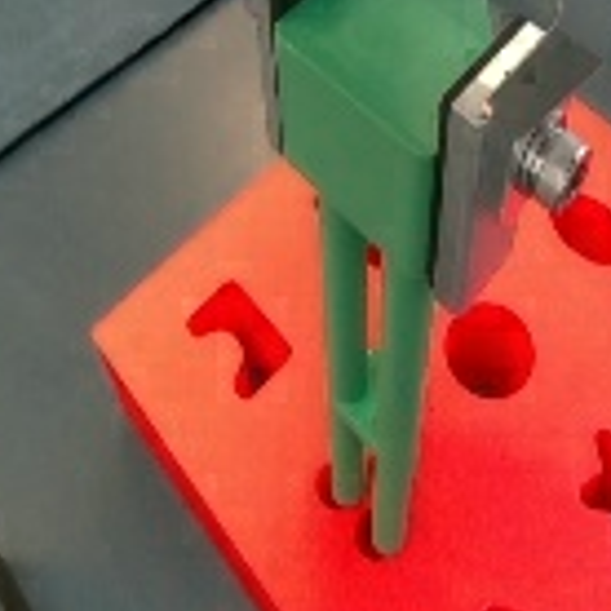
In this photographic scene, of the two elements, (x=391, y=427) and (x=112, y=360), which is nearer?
(x=391, y=427)

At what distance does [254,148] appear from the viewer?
16.02 inches

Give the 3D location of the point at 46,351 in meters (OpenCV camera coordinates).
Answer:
(-0.129, 0.018, 0.351)

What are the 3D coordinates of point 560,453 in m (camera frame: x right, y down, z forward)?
(0.094, 0.041, 0.249)

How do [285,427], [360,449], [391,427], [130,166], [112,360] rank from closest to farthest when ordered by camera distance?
1. [391,427]
2. [360,449]
3. [285,427]
4. [112,360]
5. [130,166]

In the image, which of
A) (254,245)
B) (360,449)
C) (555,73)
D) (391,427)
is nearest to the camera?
(555,73)

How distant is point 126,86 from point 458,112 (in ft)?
1.219

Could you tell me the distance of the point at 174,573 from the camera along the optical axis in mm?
293

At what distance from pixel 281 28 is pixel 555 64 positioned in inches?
2.02

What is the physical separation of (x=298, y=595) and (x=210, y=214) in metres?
0.195

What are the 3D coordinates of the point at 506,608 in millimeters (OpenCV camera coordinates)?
(68, 77, 227)

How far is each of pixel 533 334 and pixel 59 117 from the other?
0.303 m

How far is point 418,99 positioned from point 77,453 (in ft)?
0.831

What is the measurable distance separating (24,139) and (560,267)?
31.4 centimetres

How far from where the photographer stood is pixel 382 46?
124mm

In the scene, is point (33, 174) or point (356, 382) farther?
point (33, 174)

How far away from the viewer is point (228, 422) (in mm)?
267

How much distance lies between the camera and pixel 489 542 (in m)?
0.236

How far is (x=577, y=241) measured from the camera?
12.66 inches

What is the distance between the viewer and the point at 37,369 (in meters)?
0.347

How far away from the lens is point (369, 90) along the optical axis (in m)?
0.119

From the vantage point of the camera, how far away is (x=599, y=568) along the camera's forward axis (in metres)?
0.229
